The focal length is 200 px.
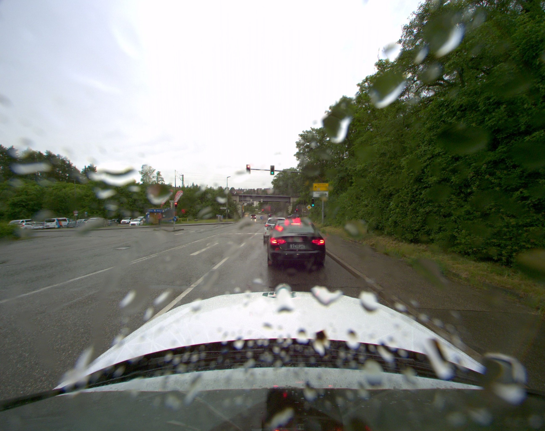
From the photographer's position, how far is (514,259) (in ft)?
15.0

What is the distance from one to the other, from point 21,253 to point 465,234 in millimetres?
18445

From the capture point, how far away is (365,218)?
12260 mm

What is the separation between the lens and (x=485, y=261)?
5113mm

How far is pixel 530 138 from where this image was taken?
4002 mm

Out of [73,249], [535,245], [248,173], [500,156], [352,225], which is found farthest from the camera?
[248,173]

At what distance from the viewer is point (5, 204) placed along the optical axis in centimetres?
5425

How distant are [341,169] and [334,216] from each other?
508cm

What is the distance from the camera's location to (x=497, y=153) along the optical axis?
473 cm

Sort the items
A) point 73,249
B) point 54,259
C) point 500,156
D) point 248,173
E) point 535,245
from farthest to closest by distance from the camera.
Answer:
point 248,173 → point 73,249 → point 54,259 → point 500,156 → point 535,245

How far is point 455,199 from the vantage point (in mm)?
5908

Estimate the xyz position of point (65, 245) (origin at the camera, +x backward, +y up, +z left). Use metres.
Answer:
(-12.49, -1.89, 12.90)

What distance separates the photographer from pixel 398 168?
364 inches

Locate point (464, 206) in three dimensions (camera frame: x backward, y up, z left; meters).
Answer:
(-5.56, 0.20, -5.14)

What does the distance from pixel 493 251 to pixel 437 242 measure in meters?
1.50

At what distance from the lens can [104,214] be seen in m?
55.8

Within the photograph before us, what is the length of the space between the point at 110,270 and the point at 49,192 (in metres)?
79.0

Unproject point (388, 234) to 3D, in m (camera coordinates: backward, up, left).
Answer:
(-10.15, -0.98, -5.56)

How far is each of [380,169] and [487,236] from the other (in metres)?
6.52

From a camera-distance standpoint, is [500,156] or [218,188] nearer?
[500,156]

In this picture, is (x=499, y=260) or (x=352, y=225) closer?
(x=499, y=260)

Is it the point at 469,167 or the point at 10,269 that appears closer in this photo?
the point at 469,167

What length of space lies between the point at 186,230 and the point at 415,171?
22.1 m
